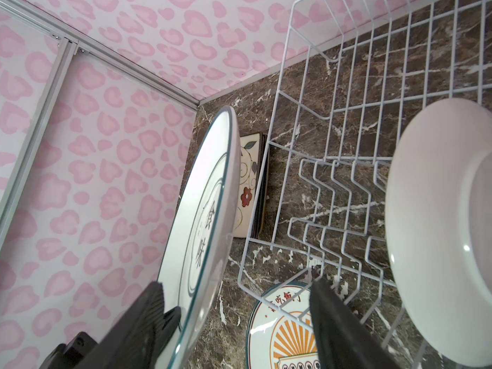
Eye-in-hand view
### Which direction of camera yaw, left or right, would take the white plate at (x=471, y=228) farther from the middle of the image?
left

### With x increasing rightward, is the step dx from the image centre to the white plate at (x=471, y=228) positive?
yes

